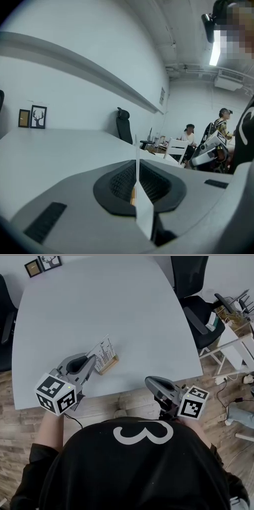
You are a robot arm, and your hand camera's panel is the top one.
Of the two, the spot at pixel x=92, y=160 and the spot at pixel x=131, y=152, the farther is the spot at pixel x=131, y=152.
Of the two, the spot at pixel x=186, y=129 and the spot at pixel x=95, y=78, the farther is the spot at pixel x=186, y=129.
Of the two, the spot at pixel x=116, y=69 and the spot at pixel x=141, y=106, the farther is the spot at pixel x=141, y=106.
